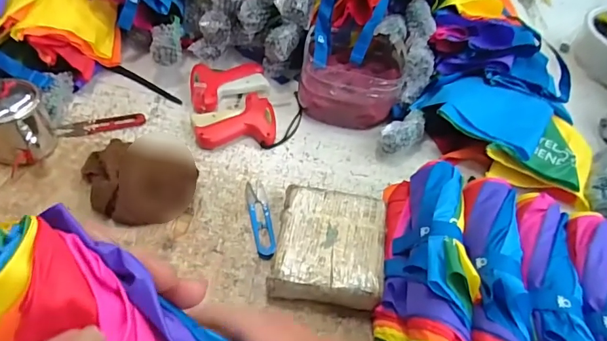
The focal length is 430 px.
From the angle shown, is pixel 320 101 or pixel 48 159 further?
pixel 320 101

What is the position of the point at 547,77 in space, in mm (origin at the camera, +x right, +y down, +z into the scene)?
(447, -170, 782)

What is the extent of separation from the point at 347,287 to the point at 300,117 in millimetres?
320

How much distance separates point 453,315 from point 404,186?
193 millimetres

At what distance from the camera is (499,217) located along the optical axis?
0.465 meters

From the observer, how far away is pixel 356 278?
45.6 cm

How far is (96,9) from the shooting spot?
70.3cm

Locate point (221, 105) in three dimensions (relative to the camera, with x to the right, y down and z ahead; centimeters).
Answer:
(-13.1, -10.3, 68.4)

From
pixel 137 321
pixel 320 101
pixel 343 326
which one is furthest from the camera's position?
pixel 320 101

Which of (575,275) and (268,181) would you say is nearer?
(575,275)

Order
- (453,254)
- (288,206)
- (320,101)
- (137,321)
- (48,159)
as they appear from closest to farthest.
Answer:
1. (137,321)
2. (453,254)
3. (288,206)
4. (48,159)
5. (320,101)

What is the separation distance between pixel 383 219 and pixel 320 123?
0.229 metres

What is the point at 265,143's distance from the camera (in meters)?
0.630

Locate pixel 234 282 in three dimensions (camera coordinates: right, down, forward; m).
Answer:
(-0.078, 0.128, 0.487)

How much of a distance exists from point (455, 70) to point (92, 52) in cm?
58.5

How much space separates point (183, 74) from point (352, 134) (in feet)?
1.000

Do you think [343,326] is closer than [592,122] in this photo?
Yes

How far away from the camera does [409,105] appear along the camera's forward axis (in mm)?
674

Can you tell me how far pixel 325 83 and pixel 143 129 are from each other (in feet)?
0.915

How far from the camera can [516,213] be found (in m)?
0.485

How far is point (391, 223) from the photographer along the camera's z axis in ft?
1.678

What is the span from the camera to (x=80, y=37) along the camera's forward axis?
2.110 feet

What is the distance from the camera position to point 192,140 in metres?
0.628
